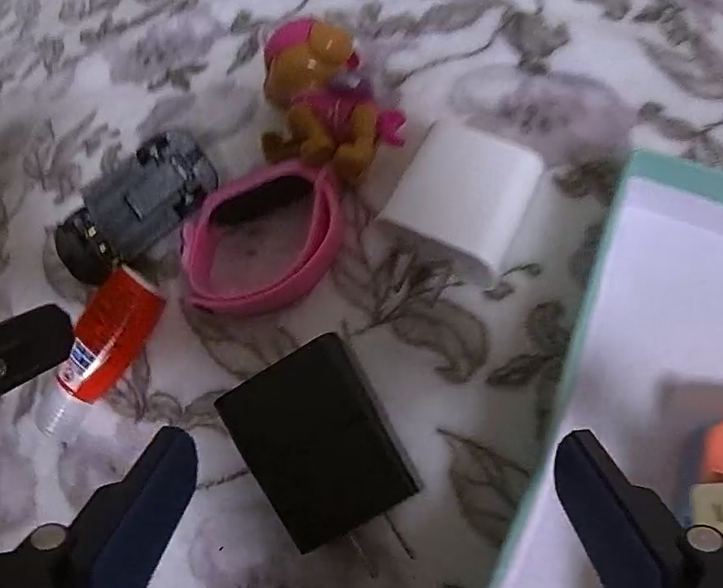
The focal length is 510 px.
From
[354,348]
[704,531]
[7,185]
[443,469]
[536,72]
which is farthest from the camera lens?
[7,185]

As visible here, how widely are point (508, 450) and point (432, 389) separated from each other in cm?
3.1

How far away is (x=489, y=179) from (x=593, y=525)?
0.349 feet

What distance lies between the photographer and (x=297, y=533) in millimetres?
128

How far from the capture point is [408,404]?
0.523 feet

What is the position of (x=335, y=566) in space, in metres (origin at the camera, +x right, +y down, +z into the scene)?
(-0.008, 0.086, 0.145)

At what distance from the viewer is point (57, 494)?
0.173 meters

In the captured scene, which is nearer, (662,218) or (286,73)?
(662,218)

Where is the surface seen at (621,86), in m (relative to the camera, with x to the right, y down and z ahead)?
(0.109, -0.088, 0.183)

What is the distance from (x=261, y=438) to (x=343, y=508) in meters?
0.030

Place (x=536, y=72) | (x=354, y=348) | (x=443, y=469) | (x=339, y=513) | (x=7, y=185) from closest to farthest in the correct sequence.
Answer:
(x=339, y=513)
(x=443, y=469)
(x=354, y=348)
(x=536, y=72)
(x=7, y=185)

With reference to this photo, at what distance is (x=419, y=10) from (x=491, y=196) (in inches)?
5.12

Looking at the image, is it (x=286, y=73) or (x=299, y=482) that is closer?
(x=299, y=482)

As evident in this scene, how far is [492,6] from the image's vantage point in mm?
213

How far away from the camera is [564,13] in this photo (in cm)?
20.3

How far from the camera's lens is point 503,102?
0.193m

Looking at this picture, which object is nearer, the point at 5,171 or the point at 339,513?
the point at 339,513

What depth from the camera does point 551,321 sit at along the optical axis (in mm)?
159

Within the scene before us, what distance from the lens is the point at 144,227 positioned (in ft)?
0.622

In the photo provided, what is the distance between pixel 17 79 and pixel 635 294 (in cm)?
42.5

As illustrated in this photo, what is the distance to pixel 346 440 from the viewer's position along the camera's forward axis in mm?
132

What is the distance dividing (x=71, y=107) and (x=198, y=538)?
255mm

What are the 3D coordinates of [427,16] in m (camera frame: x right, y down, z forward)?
(0.031, -0.134, 0.219)
